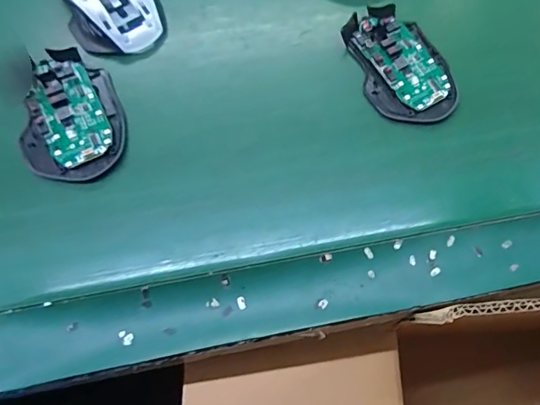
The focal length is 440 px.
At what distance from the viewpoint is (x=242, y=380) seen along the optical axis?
369 mm

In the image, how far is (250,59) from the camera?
20.05 inches

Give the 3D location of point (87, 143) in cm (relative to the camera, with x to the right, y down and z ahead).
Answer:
(-13.1, -4.4, 37.7)

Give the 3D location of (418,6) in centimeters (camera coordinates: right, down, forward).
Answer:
(17.4, -22.5, 48.8)

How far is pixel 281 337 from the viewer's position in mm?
307

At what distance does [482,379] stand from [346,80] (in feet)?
1.363

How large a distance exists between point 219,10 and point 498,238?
0.374 meters

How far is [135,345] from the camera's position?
0.319 meters

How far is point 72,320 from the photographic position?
1.087 feet

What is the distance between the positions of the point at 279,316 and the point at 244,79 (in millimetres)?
304

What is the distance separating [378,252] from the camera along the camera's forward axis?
308 millimetres

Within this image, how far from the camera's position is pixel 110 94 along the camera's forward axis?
40.5 centimetres

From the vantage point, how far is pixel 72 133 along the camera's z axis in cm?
37.8

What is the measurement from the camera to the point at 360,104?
501mm

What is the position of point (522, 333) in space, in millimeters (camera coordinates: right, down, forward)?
(341, 177, 532)

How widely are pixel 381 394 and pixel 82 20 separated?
1.304ft

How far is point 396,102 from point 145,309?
242 mm

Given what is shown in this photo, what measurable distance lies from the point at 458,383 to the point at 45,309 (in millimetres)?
463
